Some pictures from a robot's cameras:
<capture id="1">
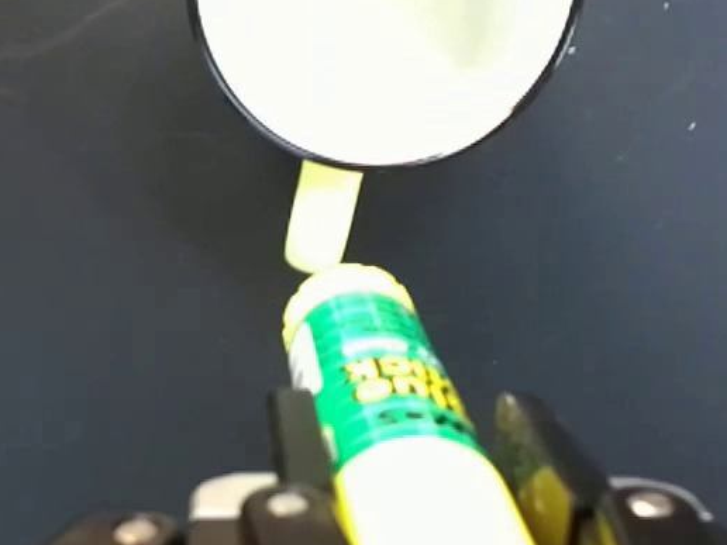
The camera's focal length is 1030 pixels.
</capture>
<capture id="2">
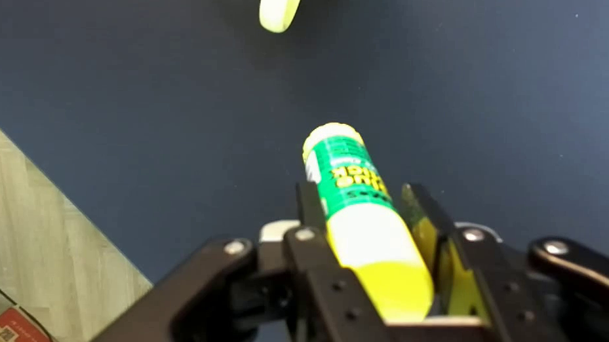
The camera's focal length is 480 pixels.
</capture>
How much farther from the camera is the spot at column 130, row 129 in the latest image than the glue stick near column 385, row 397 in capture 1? 23.1 cm
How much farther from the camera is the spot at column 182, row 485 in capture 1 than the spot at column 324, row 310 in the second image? 27.3 cm
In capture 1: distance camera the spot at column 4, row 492 36.4 cm
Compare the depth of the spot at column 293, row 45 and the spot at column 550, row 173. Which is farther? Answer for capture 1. the spot at column 550, row 173
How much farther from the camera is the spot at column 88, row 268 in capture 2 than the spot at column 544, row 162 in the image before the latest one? 97.0 cm
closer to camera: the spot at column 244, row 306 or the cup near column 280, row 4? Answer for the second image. the spot at column 244, row 306
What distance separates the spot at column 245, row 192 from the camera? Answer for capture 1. 35.1 cm
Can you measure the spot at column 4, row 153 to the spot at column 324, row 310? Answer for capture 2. 142.2 cm
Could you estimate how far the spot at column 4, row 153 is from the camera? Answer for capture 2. 125.4 cm
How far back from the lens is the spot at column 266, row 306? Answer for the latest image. 12.0 cm
